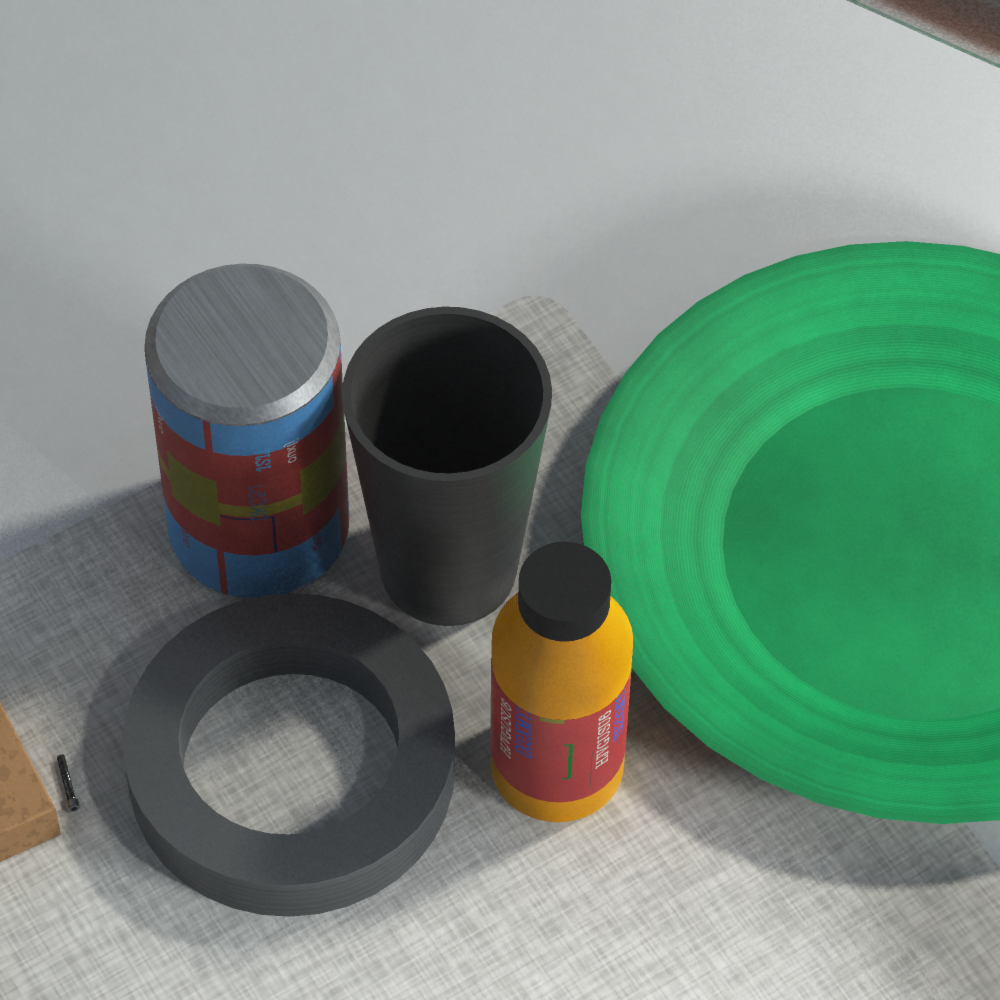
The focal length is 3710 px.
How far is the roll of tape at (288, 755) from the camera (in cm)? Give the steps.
Physical span ≈ 11.3 cm
Endpoints: (124, 755), (454, 755)
Apparent span = 454 − 124 = 330 px
Distance = focal length × physical span ÷ apparent span = 3710 × 11.3 ÷ 330 = 127.0 cm
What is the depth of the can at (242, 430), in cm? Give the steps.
Physical span ≈ 6.5 cm
Endpoints: (156, 442), (344, 418)
Apparent span = √((344 − 156)² + (442 − 418)²) = 190 px
Distance = focal length × physical span ÷ apparent span = 3710 × 6.5 ÷ 190 = 126.9 cm
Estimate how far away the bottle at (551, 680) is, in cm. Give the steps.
Physical span ≈ 4.6 cm
Endpoints: (491, 678), (629, 684)
Apparent span = √((629 − 491)² + (684 − 678)²) = 138 px
Distance = focal length × physical span ÷ apparent span = 3710 × 4.6 ÷ 138 = 123.7 cm
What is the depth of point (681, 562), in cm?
133.4
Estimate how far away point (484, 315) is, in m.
1.264
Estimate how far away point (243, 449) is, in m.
1.247
